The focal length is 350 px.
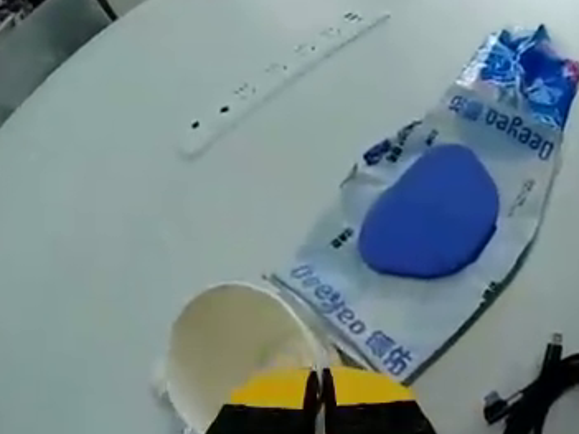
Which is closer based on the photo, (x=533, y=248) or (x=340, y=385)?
(x=340, y=385)

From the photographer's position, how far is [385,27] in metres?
0.349

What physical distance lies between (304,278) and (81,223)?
0.848 feet

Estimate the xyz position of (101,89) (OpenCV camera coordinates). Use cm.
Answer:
(-30.2, -19.8, 46.8)

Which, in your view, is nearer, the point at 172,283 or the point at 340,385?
the point at 340,385

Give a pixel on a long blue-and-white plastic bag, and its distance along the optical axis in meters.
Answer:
[485,177], 0.213 meters

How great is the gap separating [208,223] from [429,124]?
19.1 centimetres

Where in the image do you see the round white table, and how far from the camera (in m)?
(112, 202), 0.323 m

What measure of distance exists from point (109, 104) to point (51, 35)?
0.512 m

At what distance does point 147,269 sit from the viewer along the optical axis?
269 millimetres

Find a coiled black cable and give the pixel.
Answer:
(578, 429)

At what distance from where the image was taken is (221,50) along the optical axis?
0.410 meters

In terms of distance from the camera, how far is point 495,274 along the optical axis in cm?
18.0

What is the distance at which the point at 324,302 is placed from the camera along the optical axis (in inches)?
7.84

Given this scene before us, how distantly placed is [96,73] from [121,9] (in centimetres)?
243.7

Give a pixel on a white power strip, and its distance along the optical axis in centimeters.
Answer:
(286, 78), 34.1 centimeters

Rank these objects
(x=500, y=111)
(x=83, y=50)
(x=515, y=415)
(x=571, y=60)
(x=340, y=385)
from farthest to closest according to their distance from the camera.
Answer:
(x=83, y=50) → (x=571, y=60) → (x=500, y=111) → (x=515, y=415) → (x=340, y=385)

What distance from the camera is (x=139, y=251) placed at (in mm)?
280

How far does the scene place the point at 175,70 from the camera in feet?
1.373

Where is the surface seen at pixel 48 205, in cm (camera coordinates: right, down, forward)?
(-30.5, -1.4, 36.2)

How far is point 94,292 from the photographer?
0.273 metres

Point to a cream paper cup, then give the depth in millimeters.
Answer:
(228, 335), 143 millimeters
